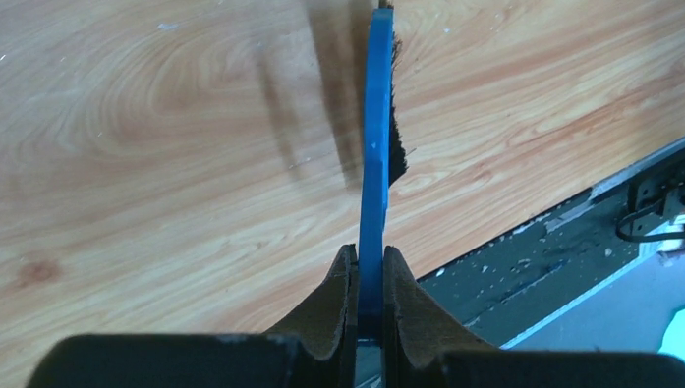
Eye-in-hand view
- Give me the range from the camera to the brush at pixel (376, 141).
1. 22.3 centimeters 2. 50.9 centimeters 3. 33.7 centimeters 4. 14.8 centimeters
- 4
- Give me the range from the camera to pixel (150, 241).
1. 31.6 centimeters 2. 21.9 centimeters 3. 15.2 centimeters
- 2
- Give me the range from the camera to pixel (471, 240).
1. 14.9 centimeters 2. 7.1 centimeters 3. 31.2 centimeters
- 3
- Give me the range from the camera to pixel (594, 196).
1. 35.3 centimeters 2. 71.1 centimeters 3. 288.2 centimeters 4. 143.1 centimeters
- 1
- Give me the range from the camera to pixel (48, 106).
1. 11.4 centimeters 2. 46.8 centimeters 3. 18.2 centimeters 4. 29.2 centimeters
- 3
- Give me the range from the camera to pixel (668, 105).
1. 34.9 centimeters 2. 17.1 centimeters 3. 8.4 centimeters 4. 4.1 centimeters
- 1
